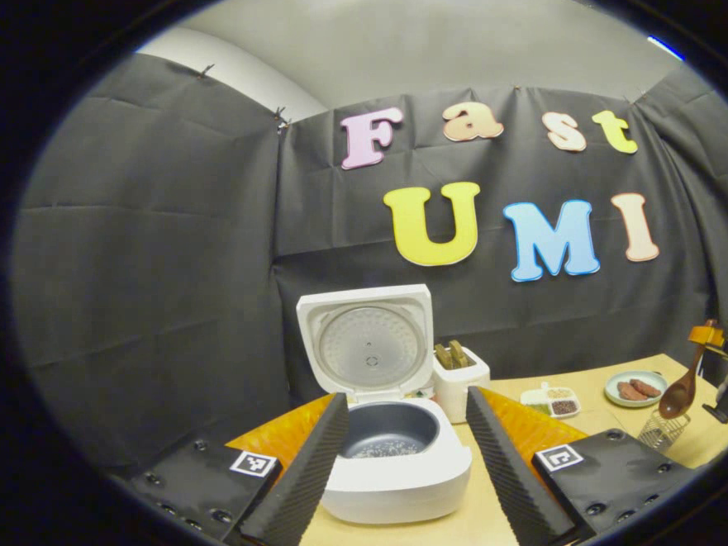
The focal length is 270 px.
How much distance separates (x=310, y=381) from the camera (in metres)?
1.106

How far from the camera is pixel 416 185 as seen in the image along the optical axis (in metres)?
1.003

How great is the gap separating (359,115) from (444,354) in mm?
1303

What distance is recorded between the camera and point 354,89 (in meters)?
2.393

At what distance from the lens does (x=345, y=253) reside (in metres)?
1.072

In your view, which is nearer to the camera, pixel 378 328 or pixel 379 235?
pixel 378 328

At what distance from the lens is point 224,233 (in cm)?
92.8

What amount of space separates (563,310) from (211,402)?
1323mm

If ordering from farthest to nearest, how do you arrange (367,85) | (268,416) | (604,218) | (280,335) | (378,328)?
1. (367,85)
2. (280,335)
3. (268,416)
4. (604,218)
5. (378,328)

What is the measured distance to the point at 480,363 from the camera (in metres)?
0.619

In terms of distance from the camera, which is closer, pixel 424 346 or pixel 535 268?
pixel 424 346

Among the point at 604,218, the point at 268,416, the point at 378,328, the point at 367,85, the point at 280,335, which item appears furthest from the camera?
the point at 367,85

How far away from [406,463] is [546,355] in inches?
31.41

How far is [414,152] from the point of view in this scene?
1022mm

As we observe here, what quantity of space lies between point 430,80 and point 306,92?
4.885 feet

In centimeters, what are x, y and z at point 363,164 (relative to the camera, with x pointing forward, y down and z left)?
(110.7, -55.6, 1.8)

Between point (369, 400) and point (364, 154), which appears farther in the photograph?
point (364, 154)

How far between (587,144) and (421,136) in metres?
0.783

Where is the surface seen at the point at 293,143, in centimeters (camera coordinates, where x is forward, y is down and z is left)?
(125.8, -80.2, 41.2)

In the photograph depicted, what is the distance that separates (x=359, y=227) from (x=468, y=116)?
78.3 cm

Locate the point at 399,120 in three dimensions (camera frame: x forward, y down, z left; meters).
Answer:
(1.064, -0.835, -0.140)

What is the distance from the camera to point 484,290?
2.887ft

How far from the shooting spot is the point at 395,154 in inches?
41.38
